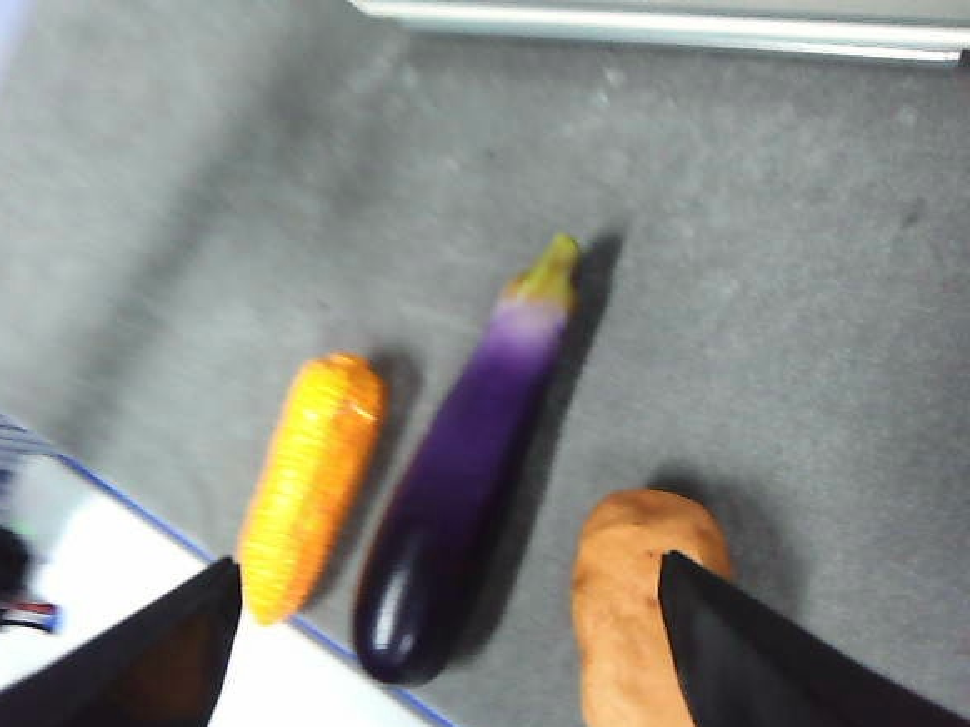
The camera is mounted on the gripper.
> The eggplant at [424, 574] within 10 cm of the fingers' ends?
nope
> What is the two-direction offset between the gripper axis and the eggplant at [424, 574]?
left: 1.1 cm, down: 10.4 cm
